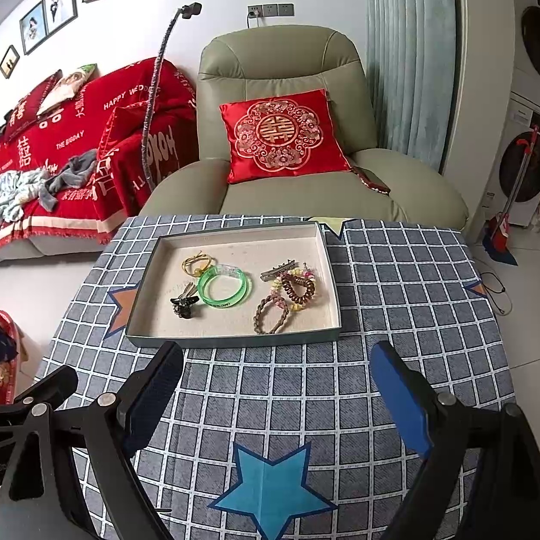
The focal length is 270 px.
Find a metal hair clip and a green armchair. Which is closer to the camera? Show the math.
Metal hair clip: pixel (278, 271), depth ≈ 40.9 cm
Green armchair: pixel (282, 58), depth ≈ 84.0 cm
Comparison: 40.9 < 84.0
Closer to the camera: metal hair clip
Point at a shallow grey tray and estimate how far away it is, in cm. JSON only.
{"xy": [235, 340], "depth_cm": 31.7}
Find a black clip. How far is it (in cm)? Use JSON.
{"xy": [184, 304], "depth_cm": 35.9}
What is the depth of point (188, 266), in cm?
43.9
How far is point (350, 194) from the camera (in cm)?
70.1
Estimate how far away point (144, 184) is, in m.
0.847
